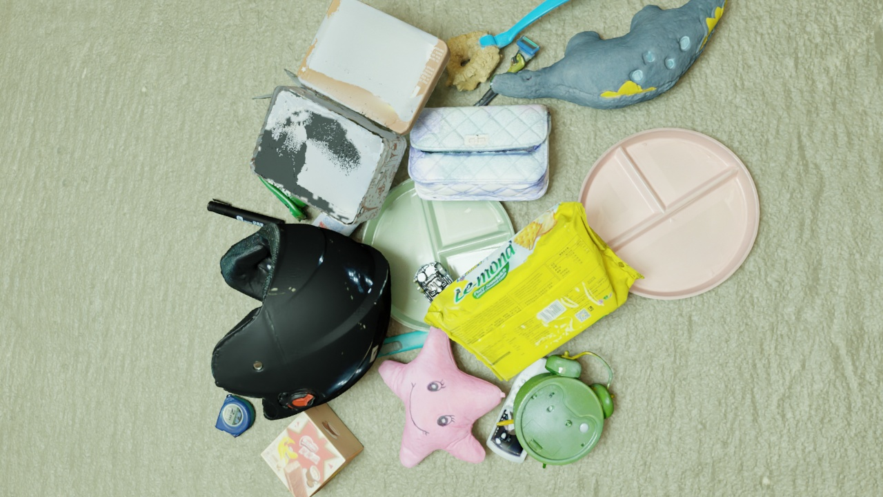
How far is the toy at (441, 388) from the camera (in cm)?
87.5
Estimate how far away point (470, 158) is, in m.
0.83
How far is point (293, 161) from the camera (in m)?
0.91
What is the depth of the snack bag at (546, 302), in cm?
81.0
